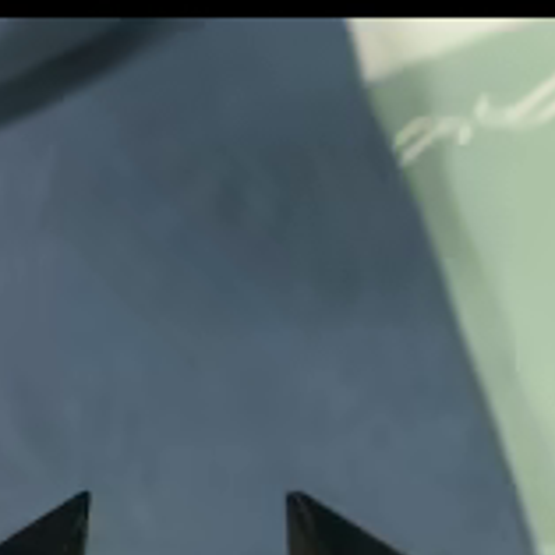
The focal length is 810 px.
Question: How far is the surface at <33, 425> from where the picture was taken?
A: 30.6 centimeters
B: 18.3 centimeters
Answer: A

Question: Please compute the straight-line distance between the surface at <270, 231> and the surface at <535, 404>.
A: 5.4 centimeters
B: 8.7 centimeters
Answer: B

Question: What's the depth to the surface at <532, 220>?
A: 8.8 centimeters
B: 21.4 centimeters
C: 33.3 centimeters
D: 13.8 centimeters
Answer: B

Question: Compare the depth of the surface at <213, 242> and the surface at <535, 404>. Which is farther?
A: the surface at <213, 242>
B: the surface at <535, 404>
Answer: A

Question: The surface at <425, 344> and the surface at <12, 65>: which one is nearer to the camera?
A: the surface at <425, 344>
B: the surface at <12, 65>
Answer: A

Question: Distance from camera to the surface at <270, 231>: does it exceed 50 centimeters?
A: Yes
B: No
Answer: B

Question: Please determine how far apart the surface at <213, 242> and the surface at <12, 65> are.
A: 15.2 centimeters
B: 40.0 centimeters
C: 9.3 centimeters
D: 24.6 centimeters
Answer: C

